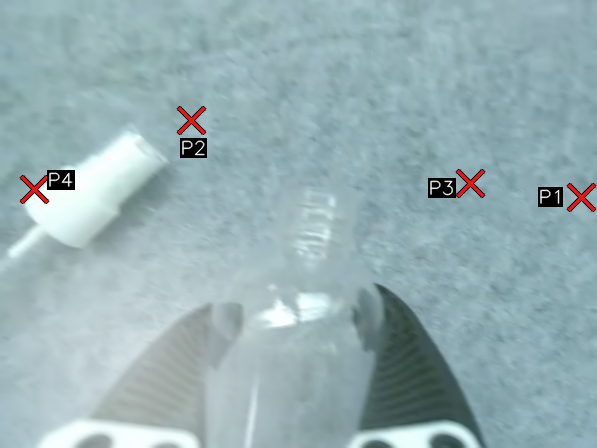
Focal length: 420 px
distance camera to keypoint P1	17 cm
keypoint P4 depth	15 cm
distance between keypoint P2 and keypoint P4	6 cm
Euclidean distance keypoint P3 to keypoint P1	5 cm
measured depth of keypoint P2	15 cm
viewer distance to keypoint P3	17 cm
